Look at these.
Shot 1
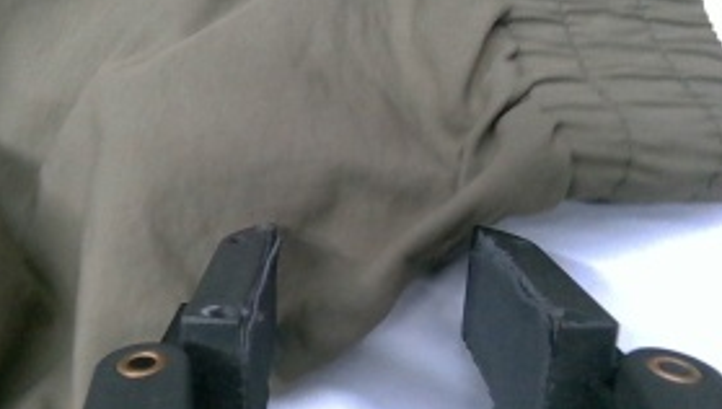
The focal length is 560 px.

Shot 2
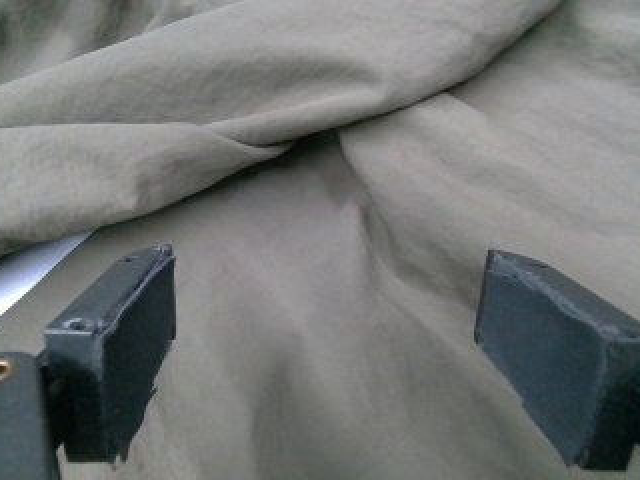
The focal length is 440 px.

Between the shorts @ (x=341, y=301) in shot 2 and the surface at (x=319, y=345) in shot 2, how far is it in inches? Approx. 0.6 in.
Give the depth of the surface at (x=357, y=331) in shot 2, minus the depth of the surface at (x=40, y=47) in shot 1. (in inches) -0.8 in.
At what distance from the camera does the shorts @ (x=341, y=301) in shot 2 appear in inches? Approx. 5.3 in.
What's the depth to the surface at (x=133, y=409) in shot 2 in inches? Approx. 2.8 in.
